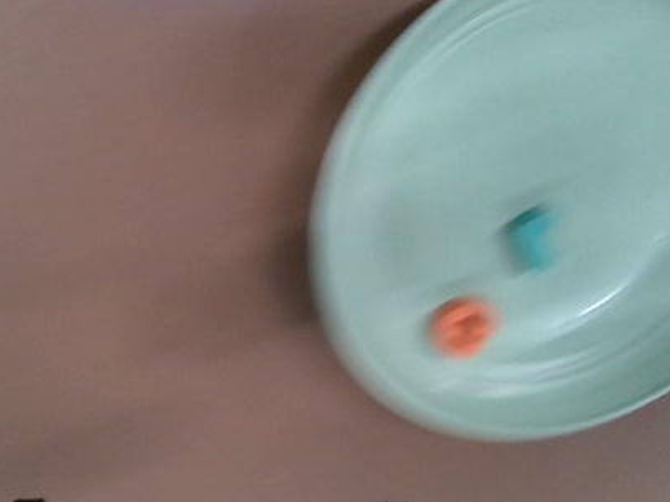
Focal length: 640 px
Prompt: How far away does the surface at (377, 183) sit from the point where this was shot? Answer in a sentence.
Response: The surface at (377, 183) appears at a camera distance of 24.9 cm.

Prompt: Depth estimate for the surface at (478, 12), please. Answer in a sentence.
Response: From the viewpoint of this photo, the surface at (478, 12) is 23.3 cm away.

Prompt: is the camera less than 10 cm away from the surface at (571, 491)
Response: no

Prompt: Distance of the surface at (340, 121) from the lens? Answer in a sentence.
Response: The camera's distance to the surface at (340, 121) comes out to 24.4 cm.

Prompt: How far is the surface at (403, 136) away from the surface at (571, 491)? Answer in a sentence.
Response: The direct distance between the surface at (403, 136) and the surface at (571, 491) works out to 21.5 cm.

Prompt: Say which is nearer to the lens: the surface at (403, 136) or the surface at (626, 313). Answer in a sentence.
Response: In the comparison between the surface at (403, 136) and the surface at (626, 313), the closer to the camera is the surface at (403, 136).

